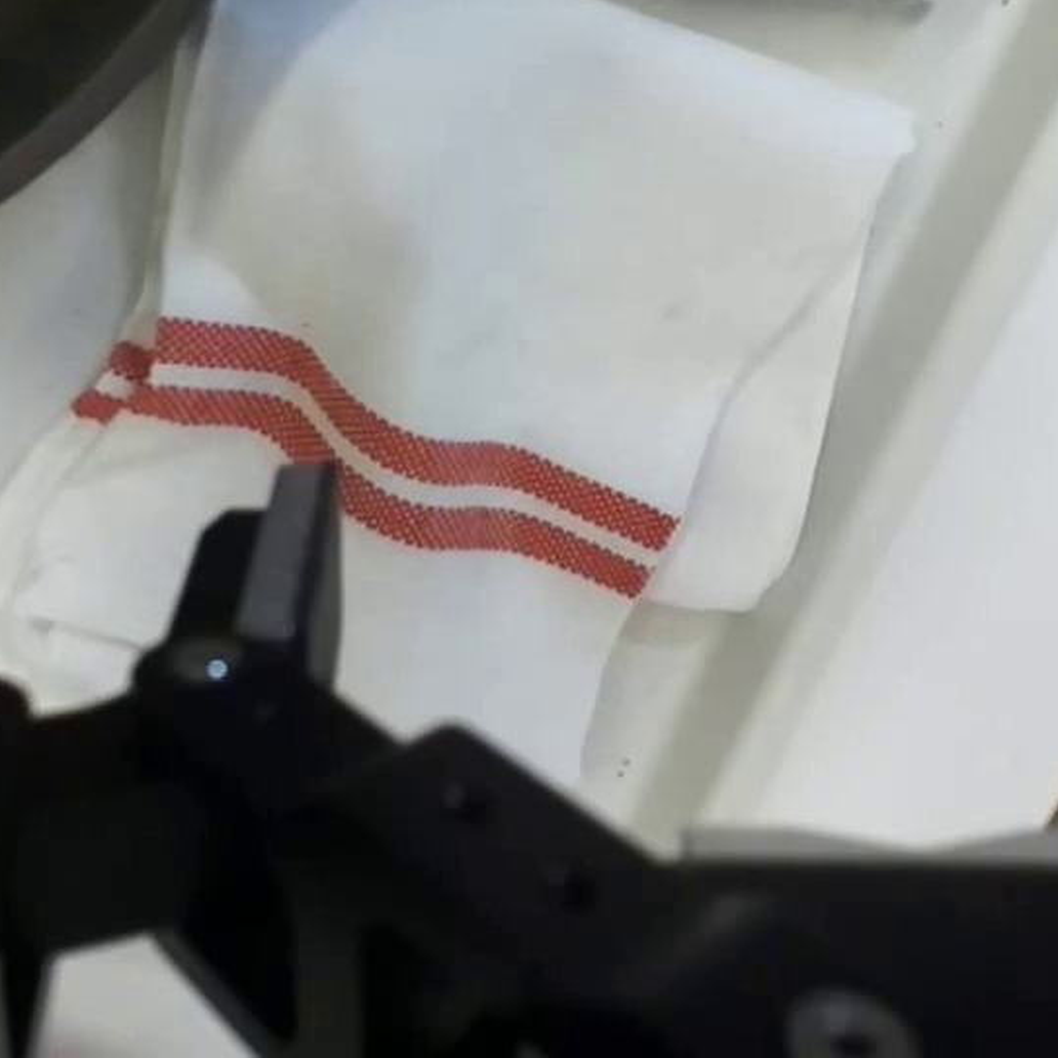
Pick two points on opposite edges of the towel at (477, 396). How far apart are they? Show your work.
True size ≈ 15.5 cm
Opposite edges: (146, 300), (807, 492)
Size in the image = sqrt((807 - 146)^2 + (492 - 300)^2) = 688 px
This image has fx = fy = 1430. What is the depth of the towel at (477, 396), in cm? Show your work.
Depth = focal length * true size / size in the image = 1430 * 15.5 / 688 = 32.2 cm
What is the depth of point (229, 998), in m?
0.110
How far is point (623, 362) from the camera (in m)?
0.307
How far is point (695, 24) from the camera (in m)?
0.306
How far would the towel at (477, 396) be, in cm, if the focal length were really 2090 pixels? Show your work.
Depth = focal length * true size / size in the image = 2090 * 15.5 / 688 = 47.1 cm
